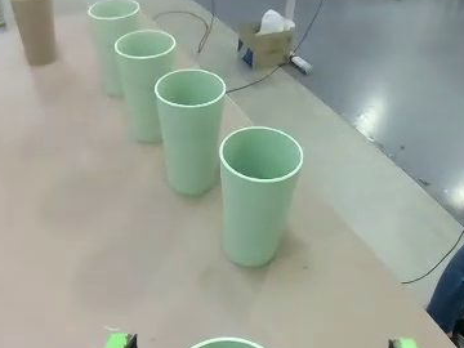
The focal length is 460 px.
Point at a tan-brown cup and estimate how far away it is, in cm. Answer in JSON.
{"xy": [31, 1], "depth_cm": 78.0}
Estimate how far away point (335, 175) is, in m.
2.06
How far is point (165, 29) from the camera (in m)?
2.98
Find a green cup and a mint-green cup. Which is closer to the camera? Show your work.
Green cup: at (261, 156), depth ≈ 53.1 cm
Mint-green cup: at (186, 163), depth ≈ 60.7 cm
Comparison: 53.1 < 60.7
Closer to the camera: green cup
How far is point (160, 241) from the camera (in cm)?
59.8
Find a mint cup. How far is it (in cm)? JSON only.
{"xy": [106, 21], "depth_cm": 69.1}
